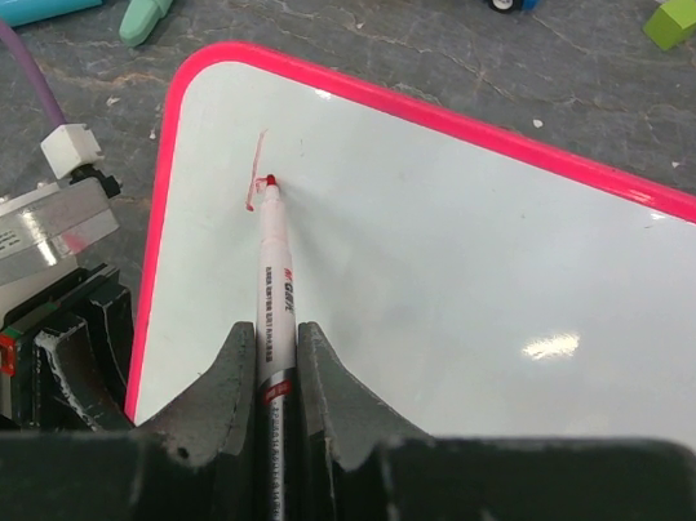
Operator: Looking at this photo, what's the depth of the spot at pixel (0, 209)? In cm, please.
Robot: From the viewpoint of this photo, the spot at pixel (0, 209) is 18.4 cm away.
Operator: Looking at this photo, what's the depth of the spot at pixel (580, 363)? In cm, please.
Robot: From the viewpoint of this photo, the spot at pixel (580, 363) is 17.8 cm away.
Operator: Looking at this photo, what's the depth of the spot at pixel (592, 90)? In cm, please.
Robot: From the viewpoint of this photo, the spot at pixel (592, 90) is 44.2 cm away.
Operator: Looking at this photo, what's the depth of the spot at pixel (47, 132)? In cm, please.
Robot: From the viewpoint of this photo, the spot at pixel (47, 132) is 41.4 cm away.
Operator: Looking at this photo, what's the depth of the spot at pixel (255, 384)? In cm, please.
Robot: From the viewpoint of this photo, the spot at pixel (255, 384) is 11.2 cm away.
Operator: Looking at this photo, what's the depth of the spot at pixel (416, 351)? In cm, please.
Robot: From the viewpoint of this photo, the spot at pixel (416, 351) is 19.3 cm away.
